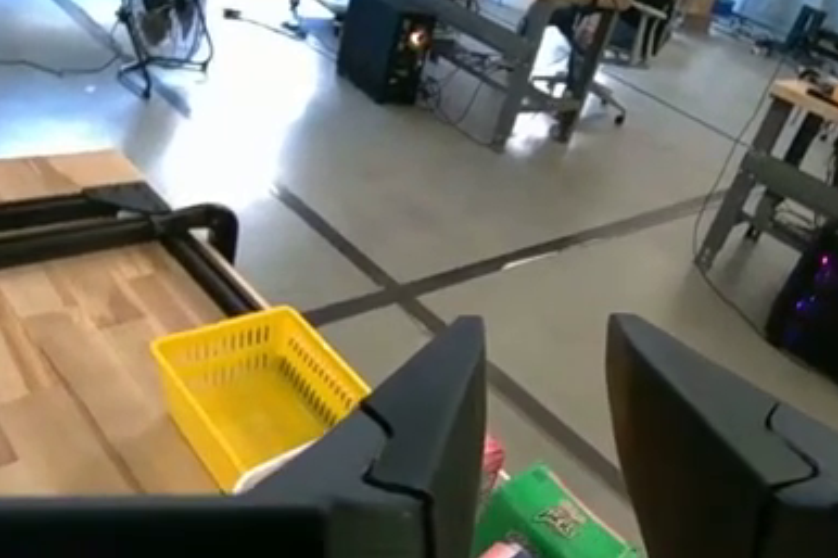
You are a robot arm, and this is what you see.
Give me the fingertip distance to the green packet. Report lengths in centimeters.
About 28.2 cm.
